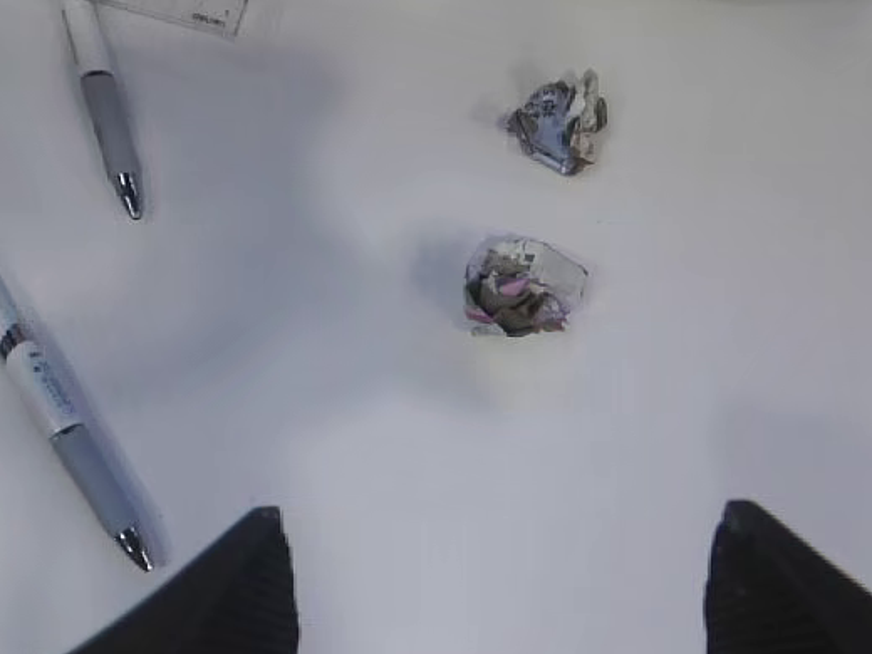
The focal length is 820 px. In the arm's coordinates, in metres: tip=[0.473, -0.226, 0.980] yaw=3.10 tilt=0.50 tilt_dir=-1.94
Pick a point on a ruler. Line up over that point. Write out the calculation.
Ruler: at (203, 12)
Spot straight below the gripper: (398, 445)
Gap right in the picture ≈ -0.074 m
Gap up in the picture ≈ 0.169 m
Picture right, in the arm's axes = (cos(yaw), sin(yaw)) = (cos(3.10), sin(3.10)) = (-0.999, 0.042)
Picture up, in the arm's axes = (-sin(yaw), cos(yaw)) = (-0.042, -0.999)
Move = gap right * picture right + gap up * picture up = -0.074 * (-0.999, 0.042) + 0.169 * (-0.042, -0.999) = (0.067, -0.172) m
Target = tip + move = (0.473, -0.226) + (0.067, -0.172) = (0.540, -0.398) m
Length of the move = sqrt(0.067^2 + (-0.172)^2) = 0.185 m
Lined up before the move (within 0.02 m)? 0.185 >= 0.02, so no
